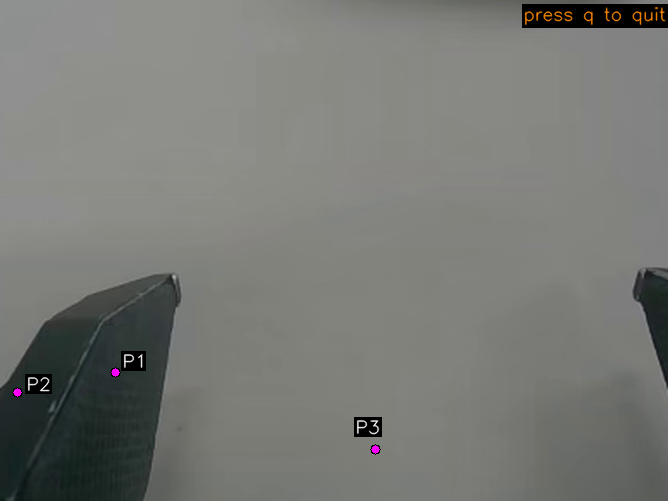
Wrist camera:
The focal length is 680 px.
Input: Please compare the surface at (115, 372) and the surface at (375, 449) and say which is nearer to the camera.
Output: the surface at (115, 372)
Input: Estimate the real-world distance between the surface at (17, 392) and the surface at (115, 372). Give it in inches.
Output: 0.5 in
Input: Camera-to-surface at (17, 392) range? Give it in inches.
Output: 2.5 in
